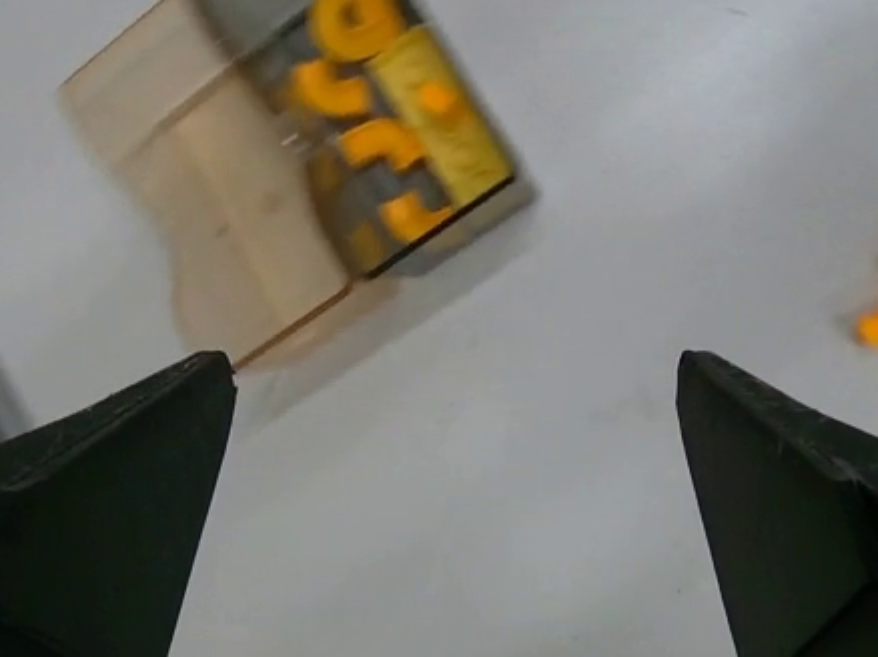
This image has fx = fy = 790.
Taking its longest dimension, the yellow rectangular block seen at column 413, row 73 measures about eight centimetres.
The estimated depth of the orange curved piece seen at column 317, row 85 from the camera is thirty-eight centimetres.
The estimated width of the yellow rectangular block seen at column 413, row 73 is three centimetres.
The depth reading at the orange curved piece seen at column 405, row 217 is thirty-seven centimetres.
